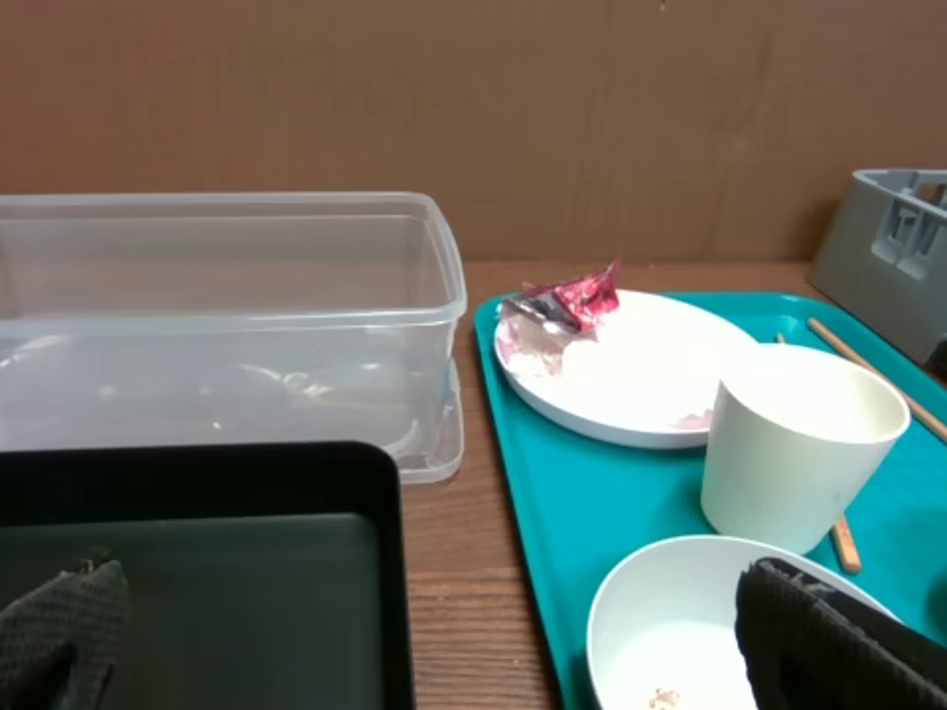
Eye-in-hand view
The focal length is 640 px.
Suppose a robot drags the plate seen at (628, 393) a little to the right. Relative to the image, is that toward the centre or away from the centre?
away from the centre
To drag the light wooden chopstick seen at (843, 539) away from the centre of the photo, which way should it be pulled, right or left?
right
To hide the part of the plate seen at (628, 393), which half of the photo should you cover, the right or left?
right
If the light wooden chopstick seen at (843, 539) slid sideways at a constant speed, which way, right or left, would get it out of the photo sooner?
right
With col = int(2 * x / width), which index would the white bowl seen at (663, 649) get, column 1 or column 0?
column 1
